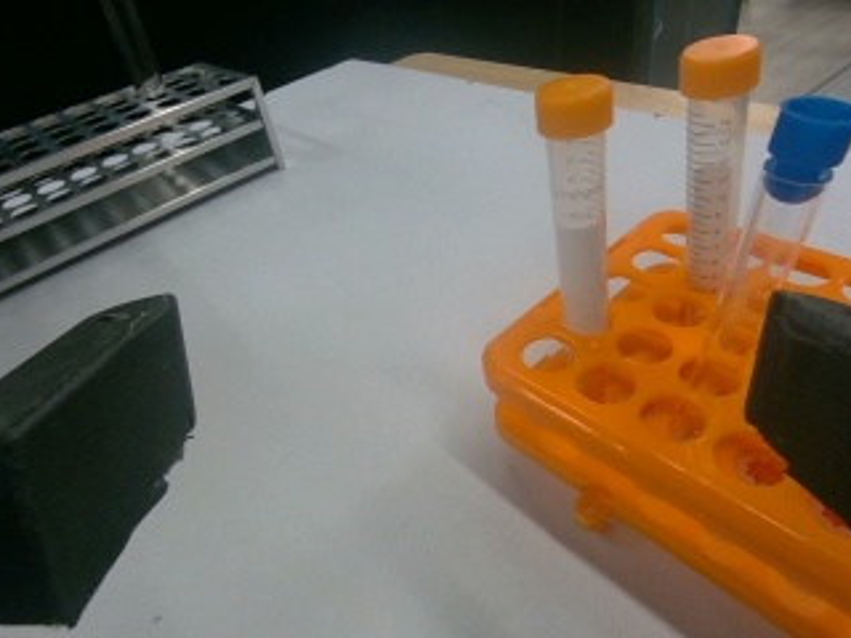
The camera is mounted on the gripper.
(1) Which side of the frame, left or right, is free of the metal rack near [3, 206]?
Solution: right
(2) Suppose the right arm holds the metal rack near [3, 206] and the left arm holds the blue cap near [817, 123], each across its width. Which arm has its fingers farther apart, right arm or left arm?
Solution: right arm
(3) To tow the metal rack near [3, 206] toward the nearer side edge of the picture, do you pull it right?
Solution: no
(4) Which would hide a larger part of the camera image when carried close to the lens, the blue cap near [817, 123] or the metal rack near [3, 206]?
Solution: the metal rack
